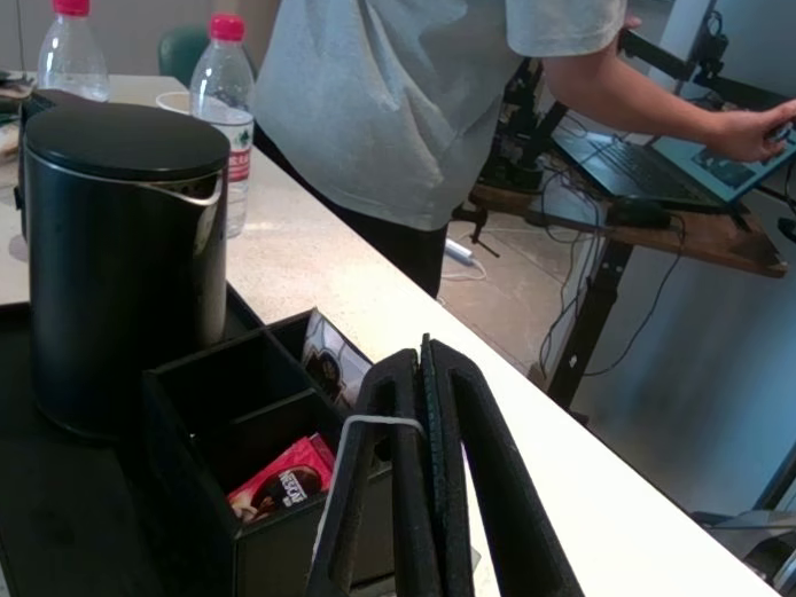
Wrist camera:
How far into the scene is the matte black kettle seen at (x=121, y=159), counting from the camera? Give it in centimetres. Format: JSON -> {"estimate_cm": 40.7}
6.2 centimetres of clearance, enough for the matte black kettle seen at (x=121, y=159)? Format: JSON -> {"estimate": false}
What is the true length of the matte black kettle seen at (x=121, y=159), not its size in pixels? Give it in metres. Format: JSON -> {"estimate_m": 0.210}
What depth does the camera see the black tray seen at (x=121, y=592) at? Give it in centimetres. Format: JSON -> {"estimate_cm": 39.7}
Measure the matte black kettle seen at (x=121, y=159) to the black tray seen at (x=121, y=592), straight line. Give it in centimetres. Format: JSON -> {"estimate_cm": 23.7}
